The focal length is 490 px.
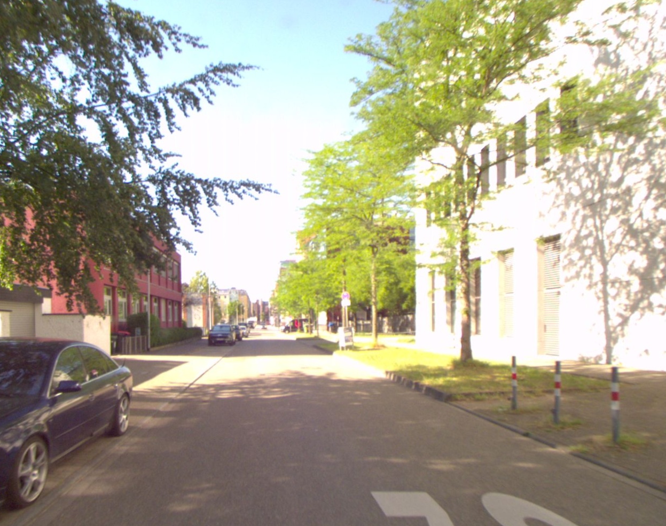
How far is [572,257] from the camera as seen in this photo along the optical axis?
17572mm

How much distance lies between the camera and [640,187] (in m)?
14.9

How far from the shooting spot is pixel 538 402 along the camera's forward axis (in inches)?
397

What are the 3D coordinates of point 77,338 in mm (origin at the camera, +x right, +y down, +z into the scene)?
(-9253, 2663, 16026)

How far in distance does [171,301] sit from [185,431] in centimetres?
3800

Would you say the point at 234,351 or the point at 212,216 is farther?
the point at 234,351

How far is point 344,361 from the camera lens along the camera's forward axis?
71.2 ft

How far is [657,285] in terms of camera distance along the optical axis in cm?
1407

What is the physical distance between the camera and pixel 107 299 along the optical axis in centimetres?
2425

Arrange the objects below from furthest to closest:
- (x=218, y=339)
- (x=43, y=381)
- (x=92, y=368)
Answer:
(x=218, y=339), (x=92, y=368), (x=43, y=381)

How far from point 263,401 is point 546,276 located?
1313 cm

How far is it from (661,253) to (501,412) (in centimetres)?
730

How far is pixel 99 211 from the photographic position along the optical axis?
6309 mm

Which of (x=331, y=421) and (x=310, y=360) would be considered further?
(x=310, y=360)

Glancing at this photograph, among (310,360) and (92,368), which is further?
(310,360)

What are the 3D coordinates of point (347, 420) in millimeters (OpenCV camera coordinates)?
(204, 2871, 8642)

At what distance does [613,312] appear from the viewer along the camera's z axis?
611 inches

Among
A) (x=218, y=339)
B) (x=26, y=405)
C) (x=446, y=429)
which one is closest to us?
(x=26, y=405)

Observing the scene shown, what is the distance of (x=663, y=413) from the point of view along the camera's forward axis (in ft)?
29.6

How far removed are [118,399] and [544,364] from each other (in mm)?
15653

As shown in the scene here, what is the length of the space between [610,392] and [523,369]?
4852 mm

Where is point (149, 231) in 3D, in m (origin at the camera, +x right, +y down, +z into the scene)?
(-3.00, -0.50, 7.60)

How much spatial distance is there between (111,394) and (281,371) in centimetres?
1152
